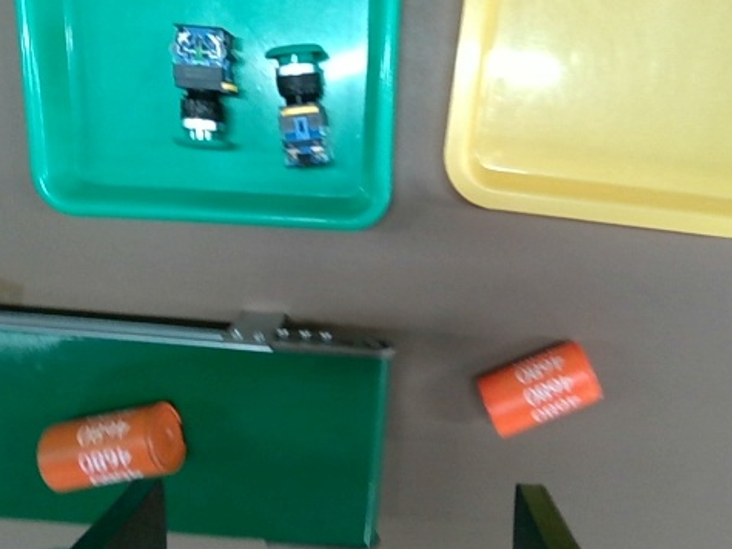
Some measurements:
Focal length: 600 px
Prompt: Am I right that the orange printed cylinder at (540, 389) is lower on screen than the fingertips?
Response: No.

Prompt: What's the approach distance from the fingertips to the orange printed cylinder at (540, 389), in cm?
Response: Close to 26.4 cm.

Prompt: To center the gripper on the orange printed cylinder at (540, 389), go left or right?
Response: For the orange printed cylinder at (540, 389), it's right.

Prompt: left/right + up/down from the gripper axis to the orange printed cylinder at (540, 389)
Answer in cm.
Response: Shift 12.6 cm right and 4.9 cm down.

